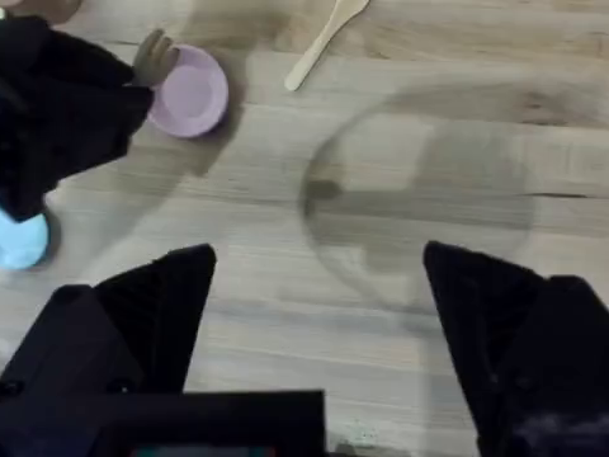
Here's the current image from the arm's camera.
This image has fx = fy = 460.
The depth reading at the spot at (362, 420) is 459 mm.
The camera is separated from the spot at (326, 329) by 446 mm.
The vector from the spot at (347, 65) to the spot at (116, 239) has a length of 272 mm.
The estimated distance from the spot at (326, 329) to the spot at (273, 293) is 61 mm.
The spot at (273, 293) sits 445 mm from the camera.
